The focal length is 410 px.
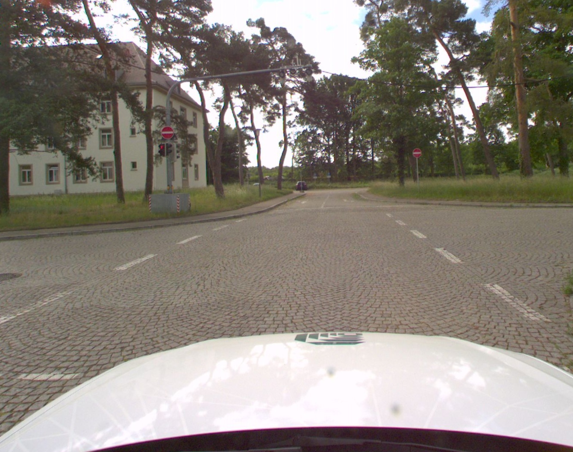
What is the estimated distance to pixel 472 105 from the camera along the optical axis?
29712 mm

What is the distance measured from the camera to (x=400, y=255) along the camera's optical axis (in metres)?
8.05

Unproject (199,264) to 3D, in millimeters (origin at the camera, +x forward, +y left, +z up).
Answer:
(8145, 1586, -694)

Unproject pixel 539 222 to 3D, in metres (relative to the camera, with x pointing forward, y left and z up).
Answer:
(11.96, -7.69, 0.10)

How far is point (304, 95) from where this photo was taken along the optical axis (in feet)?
153

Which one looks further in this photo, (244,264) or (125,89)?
(125,89)

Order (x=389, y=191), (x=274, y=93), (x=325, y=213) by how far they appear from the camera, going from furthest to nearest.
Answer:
(x=389, y=191) → (x=274, y=93) → (x=325, y=213)

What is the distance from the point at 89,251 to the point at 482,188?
20022 mm

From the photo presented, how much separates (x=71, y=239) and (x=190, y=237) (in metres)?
4.26

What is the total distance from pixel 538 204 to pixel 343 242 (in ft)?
47.4

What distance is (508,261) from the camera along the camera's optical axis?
22.8 feet

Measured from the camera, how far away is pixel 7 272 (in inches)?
340

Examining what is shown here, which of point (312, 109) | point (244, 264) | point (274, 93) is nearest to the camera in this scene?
point (244, 264)

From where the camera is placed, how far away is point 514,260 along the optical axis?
23.1 ft

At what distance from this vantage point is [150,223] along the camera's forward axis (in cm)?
1753

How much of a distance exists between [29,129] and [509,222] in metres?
16.1

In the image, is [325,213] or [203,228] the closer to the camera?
[203,228]

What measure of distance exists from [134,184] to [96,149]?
5511 millimetres

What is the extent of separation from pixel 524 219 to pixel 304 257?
8.99 m

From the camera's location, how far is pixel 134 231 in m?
15.6

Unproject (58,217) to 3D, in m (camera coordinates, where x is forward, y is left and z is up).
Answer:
(19.69, 10.09, 0.48)

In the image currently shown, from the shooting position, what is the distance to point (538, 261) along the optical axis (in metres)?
6.87

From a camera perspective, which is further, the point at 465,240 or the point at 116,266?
the point at 465,240
